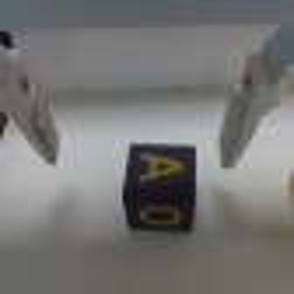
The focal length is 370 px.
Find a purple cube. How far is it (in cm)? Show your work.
Location: (159, 190)
Edges: (159, 145), (159, 229)
Size in the image = 229 - 145 = 84 px
Actual size ≈ 4.4 cm
Depth = focal length × actual size / size in the image = 370 × 4.4 / 84 = 19.4 cm
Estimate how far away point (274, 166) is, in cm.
22.3
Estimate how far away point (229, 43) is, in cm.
23.7
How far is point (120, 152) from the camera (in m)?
0.23
